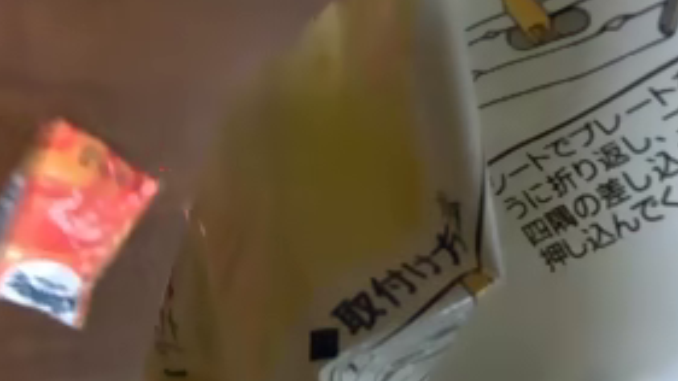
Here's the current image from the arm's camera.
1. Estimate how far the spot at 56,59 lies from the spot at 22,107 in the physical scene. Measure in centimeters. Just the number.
2.4
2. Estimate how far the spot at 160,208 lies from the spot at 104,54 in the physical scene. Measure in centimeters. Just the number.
7.6
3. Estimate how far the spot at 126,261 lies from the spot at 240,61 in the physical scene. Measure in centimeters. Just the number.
10.8
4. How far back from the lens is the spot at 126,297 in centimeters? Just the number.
36.4
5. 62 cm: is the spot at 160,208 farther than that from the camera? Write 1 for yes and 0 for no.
0
